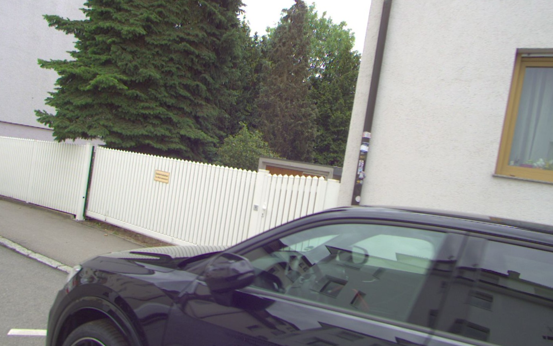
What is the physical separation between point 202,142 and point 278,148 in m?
9.39

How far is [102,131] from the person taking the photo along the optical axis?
8524mm

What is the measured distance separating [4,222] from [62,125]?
87.4 inches

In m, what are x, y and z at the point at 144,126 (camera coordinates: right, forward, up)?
(-3.06, 9.02, 1.03)

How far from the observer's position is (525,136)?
15.1 ft

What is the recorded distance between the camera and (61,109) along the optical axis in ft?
29.1

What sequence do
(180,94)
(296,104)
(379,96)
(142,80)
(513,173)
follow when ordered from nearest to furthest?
(513,173), (379,96), (142,80), (180,94), (296,104)

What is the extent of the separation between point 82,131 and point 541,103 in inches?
321

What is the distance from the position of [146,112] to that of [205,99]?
202 centimetres

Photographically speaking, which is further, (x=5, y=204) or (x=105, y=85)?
(x=5, y=204)

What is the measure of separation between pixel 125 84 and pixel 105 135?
128cm

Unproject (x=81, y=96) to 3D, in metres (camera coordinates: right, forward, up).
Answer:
(-4.49, 8.89, 1.68)

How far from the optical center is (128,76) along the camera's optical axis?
29.0 ft

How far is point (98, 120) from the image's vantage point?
8668 mm

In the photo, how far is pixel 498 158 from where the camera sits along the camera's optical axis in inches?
179

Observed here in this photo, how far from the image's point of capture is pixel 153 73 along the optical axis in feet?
29.2

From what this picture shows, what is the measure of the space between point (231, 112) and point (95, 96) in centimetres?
1503

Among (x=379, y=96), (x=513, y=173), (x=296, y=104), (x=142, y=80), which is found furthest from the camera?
(x=296, y=104)

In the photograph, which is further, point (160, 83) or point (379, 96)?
point (160, 83)

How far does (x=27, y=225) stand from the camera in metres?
7.42

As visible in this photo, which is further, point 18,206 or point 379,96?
point 18,206

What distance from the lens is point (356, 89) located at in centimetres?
517

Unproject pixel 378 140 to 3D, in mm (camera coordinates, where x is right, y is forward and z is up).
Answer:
(1286, 5104, 393)
